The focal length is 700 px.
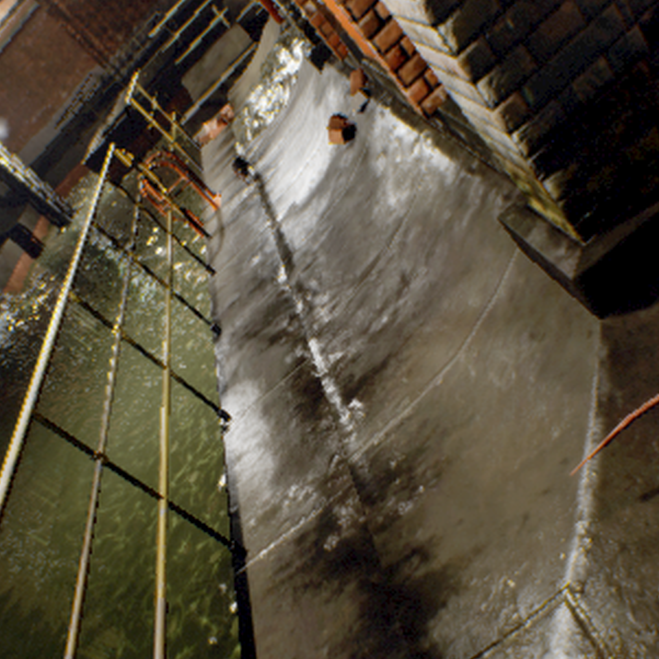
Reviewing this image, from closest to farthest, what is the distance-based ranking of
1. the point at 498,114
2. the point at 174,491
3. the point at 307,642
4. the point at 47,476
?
1. the point at 498,114
2. the point at 307,642
3. the point at 174,491
4. the point at 47,476

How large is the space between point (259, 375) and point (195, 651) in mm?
9057

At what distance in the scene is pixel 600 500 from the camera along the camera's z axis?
210 cm

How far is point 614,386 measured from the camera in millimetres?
2232

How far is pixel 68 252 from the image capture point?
30043 millimetres

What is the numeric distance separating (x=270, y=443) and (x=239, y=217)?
12.6 ft

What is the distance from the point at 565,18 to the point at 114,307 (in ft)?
92.5

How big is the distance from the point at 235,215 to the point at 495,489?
561cm

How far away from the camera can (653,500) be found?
202cm

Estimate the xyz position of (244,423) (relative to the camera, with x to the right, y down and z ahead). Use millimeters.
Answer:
(-552, 623, 4406)

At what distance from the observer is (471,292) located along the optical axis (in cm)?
316

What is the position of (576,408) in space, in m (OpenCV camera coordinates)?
(0.80, 0.27, 2.30)

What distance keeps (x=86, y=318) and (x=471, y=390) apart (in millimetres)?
26095

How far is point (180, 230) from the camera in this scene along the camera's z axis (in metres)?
25.6

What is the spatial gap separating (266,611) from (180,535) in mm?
12537

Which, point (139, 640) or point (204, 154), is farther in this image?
point (139, 640)

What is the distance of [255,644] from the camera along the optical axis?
9.77 feet

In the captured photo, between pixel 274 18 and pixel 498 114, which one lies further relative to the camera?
pixel 274 18

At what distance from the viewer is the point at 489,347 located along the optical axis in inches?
114

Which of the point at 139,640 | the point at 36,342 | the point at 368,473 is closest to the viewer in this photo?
the point at 368,473

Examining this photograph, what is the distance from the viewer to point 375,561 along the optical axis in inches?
112

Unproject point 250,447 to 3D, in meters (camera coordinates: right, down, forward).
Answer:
(-0.48, 0.73, 4.15)

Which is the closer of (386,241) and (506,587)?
(506,587)
